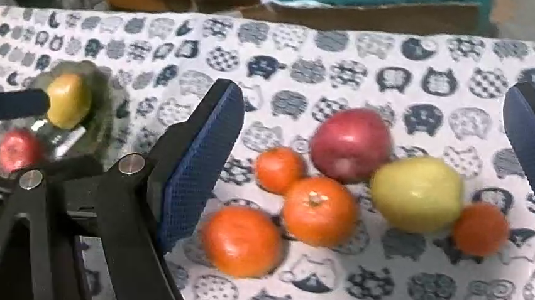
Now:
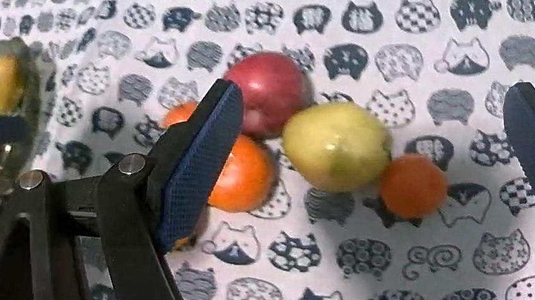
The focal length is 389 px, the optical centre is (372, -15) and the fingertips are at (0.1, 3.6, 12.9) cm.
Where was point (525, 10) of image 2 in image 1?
out of view
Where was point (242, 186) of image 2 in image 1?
[324, 223]
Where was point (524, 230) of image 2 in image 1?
out of view
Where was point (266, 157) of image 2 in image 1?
[348, 199]
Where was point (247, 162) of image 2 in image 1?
[329, 201]
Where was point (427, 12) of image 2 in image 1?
[497, 81]
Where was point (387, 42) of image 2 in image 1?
[460, 105]
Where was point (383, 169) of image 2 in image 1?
[456, 215]
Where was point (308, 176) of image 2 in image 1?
[390, 218]
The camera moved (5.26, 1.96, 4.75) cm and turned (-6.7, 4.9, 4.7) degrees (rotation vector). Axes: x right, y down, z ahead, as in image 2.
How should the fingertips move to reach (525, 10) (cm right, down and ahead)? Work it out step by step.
Match in image 1: out of view, so can't triangulate
Depth: about 35.2 cm
Right of the camera: about 14.8 cm
Down from the camera: about 2.3 cm
Offset = (right, down, depth) - fingertips = (14.8, 2.3, 35.2) - (0.1, 3.6, 12.9) = (14.7, -1.3, 22.3) cm
Between the fingers? no
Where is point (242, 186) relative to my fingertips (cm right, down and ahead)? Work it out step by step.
Match in image 1: (324, 223)
Lens distortion: too large to triangulate
Depth: about 24.1 cm
Right of the camera: about -9.3 cm
Down from the camera: about 14.4 cm
Offset = (right, down, depth) - fingertips = (-9.3, 14.4, 24.1) - (0.1, 3.6, 12.9) = (-9.4, 10.8, 11.2) cm
Between the fingers? no
